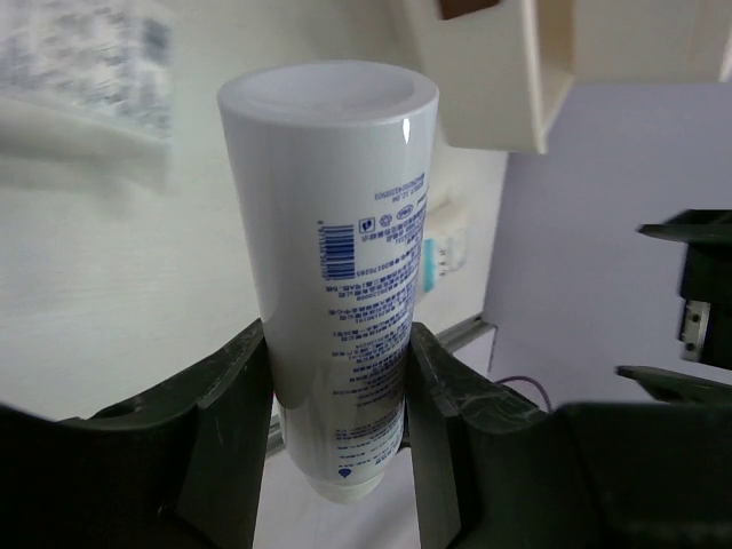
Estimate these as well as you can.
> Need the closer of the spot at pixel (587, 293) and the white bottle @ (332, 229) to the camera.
the white bottle @ (332, 229)
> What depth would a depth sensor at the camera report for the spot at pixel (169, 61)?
25.5 cm
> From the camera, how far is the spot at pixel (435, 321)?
65.5 cm
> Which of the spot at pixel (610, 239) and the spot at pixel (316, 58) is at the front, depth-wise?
the spot at pixel (316, 58)
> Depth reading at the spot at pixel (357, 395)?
11.5 cm
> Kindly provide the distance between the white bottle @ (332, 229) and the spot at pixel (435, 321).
58.8 cm
